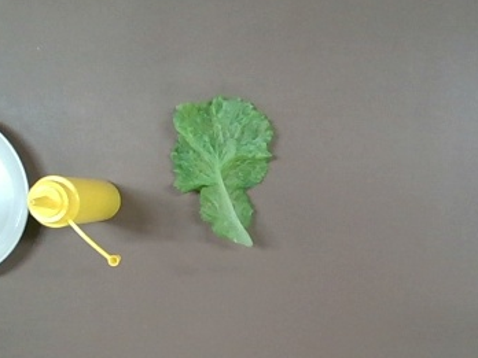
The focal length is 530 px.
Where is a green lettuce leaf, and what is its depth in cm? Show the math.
Position in the image: (221, 155)
Opposite edges: (204, 219), (231, 99)
Size in pixels = sqrt((231 - 204)^2 + (219 - 99)^2) = 123 px
True size: about 13.9 cm
Distance = focal length * true size / size in pixels = 530 * 13.9 / 123 = 59.9 cm
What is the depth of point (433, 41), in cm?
58.5
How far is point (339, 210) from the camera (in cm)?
61.2
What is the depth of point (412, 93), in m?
0.592
